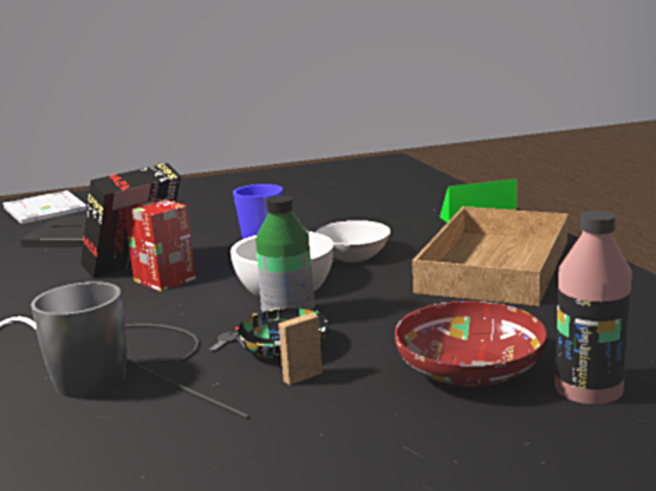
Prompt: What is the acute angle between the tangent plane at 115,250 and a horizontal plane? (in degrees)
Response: 63°

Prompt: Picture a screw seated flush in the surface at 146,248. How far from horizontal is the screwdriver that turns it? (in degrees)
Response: 0°

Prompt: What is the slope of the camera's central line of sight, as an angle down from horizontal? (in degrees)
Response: 19°

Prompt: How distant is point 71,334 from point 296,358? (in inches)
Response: 8.3 inches

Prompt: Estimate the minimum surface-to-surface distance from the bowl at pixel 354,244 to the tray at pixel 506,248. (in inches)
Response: 2.9 inches

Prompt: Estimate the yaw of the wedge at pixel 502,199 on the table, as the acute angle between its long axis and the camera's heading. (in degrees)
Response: 79°

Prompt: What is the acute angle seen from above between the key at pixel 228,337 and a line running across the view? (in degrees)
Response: 64°

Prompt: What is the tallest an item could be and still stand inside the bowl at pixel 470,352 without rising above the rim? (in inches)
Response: 1.6 inches

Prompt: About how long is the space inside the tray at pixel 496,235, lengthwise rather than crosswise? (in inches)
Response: 9.4 inches

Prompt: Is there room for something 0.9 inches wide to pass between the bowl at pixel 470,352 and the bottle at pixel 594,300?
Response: No

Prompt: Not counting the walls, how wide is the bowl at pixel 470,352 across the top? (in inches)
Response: 5.8 inches

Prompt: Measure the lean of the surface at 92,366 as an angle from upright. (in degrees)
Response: 6°

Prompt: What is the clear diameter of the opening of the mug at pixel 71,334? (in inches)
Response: 3.0 inches

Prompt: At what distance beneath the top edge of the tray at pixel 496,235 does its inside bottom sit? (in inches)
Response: 1.6 inches

